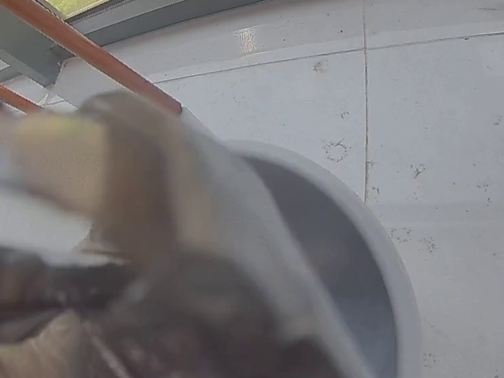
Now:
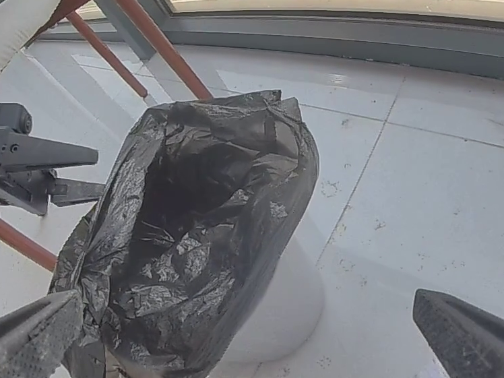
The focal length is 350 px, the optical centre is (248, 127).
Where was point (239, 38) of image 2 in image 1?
[149, 18]
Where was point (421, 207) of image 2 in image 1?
[455, 130]
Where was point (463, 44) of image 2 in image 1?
out of view
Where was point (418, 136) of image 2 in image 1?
[411, 52]
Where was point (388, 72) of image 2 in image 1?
out of view
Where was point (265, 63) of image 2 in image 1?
[191, 34]
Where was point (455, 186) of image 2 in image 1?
[481, 93]
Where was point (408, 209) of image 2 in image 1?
[442, 139]
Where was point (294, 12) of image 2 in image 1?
out of view
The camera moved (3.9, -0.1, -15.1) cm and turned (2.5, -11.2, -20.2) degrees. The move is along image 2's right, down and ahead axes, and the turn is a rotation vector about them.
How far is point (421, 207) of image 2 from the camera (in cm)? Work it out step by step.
Match in image 1: (455, 130)
Lens distortion: too large to triangulate
Depth ≈ 46.9 cm
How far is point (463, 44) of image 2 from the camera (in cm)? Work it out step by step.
Match in image 1: out of view, so can't triangulate
Depth ≈ 53.8 cm
